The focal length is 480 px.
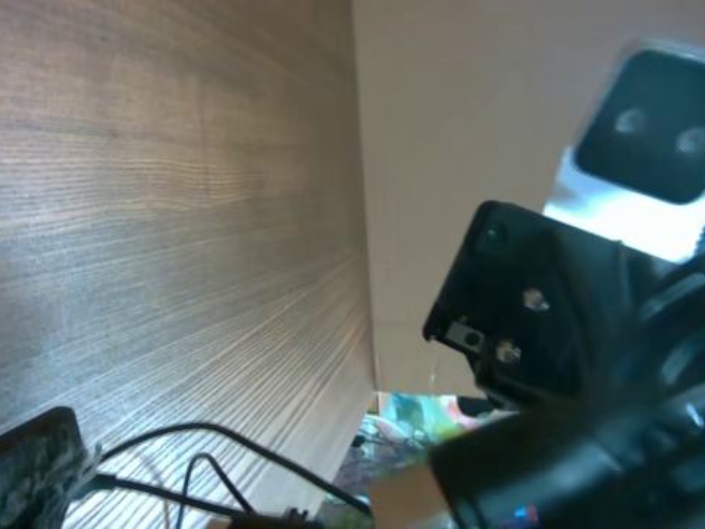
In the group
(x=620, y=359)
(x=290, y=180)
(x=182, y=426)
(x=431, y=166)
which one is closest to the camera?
(x=620, y=359)

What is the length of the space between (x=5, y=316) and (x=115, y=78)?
153 mm

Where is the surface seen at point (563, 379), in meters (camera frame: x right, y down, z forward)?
(0.072, 0.040, 0.170)

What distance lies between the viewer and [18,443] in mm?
77

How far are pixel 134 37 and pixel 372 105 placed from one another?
54.1 cm

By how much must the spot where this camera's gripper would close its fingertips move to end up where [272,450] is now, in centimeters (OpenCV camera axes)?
(-7.2, 15.4, 37.9)

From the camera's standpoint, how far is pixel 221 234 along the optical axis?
1.264 ft

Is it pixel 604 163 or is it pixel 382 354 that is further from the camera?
pixel 382 354

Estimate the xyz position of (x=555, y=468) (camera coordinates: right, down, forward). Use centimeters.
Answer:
(3.8, 3.8, 9.2)

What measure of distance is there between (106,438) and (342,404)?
0.467 metres

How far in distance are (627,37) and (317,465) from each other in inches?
28.49

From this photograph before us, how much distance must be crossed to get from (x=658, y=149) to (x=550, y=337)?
70 millimetres

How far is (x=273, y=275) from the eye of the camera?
0.480m

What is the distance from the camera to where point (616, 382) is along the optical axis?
0.112 meters

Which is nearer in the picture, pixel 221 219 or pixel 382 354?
pixel 221 219

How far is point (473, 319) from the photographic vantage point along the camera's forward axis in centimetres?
18.6

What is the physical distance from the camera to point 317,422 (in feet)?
1.967

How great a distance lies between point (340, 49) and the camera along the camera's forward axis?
0.695 metres

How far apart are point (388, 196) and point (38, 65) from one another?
631mm

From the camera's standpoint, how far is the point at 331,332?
651 mm

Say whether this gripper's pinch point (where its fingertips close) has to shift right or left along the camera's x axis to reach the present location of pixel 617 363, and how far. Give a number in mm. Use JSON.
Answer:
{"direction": "right", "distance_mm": 72}

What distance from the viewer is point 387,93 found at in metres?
0.780

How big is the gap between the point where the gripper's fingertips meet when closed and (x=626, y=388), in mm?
72

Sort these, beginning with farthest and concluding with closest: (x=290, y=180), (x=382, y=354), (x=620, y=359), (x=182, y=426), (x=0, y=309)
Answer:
1. (x=382, y=354)
2. (x=290, y=180)
3. (x=182, y=426)
4. (x=0, y=309)
5. (x=620, y=359)

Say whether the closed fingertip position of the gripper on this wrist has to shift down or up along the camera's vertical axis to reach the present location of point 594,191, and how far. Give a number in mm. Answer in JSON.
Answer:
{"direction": "up", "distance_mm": 60}

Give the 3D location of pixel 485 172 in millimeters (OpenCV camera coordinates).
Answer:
(208, -145, 775)

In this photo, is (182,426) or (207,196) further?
(207,196)
